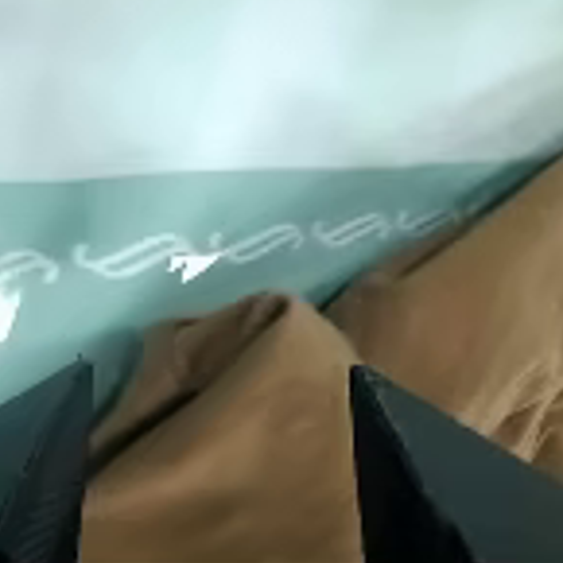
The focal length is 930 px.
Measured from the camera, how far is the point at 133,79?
179 millimetres

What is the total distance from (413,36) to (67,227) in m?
0.102

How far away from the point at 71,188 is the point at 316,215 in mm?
79

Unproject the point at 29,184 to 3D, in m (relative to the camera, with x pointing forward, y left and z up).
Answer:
(0.174, 0.048, 0.018)

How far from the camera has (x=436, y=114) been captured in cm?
25.8

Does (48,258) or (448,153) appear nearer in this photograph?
(48,258)

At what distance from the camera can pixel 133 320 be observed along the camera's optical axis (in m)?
0.214

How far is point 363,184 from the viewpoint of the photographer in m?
0.250

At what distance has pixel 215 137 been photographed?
202mm

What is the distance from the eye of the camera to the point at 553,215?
27.9 centimetres

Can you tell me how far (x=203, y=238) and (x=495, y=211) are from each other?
0.107 metres

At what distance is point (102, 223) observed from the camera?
19.2 cm

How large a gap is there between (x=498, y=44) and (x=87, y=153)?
13.4 cm

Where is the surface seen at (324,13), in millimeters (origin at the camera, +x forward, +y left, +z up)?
(207, -10, 60)

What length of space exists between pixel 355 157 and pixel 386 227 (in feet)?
0.111

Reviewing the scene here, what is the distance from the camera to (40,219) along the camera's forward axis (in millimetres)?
180

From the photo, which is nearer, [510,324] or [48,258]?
[48,258]

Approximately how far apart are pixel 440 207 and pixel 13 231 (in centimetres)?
14.7

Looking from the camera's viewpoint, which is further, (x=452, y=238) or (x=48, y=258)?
(x=452, y=238)

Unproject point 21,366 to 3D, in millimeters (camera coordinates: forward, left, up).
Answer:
(196, 55, -18)

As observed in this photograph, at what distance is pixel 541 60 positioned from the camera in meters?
0.281
